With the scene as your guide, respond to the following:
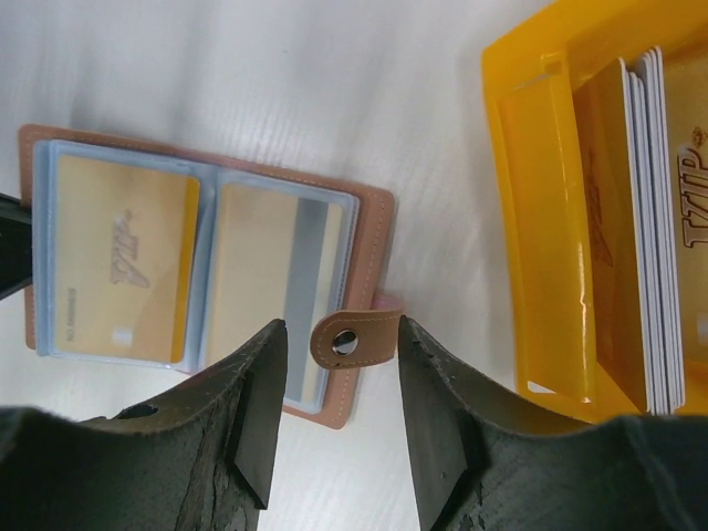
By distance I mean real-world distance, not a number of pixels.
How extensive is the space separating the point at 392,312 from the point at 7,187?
0.212m

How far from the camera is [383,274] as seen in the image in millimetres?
177

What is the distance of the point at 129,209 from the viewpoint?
6.99 inches

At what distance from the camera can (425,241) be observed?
0.170 meters

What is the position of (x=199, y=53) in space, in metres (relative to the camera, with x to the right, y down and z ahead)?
(-0.065, -0.091, 0.182)

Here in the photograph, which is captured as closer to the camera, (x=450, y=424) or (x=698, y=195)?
(x=450, y=424)

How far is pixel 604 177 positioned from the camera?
0.377 ft

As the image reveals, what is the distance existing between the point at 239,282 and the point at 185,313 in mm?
31

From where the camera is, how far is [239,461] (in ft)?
0.262

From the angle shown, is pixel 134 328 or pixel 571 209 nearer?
pixel 571 209

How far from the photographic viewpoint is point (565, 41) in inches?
4.09

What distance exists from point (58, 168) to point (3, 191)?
0.083 m

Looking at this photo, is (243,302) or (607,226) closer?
(607,226)

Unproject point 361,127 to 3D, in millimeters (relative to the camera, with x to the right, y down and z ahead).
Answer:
(3, -55, 169)

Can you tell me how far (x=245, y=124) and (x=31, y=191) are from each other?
0.297ft

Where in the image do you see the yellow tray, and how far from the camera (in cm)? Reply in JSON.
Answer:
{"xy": [520, 66], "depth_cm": 11.6}

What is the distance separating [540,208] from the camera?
12.3 cm

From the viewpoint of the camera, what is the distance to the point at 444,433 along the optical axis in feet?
0.262
